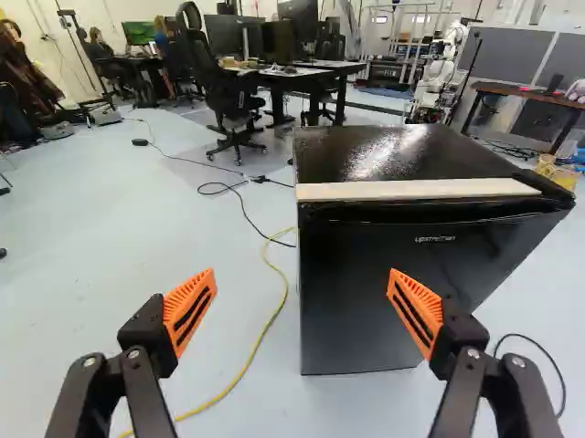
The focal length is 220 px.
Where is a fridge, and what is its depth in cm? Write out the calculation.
Position in the image: (352, 283)
Endpoints: (298, 251), (538, 243)
Apparent span = sqrt((538 - 298)^2 + (251 - 243)^2) = 240 px
Physical span: about 45.9 cm
Depth = focal length * physical span / apparent span = 220 * 45.9 / 240 = 42.1 cm
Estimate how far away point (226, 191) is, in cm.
183.0
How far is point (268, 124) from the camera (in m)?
3.226
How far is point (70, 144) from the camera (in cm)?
277.5
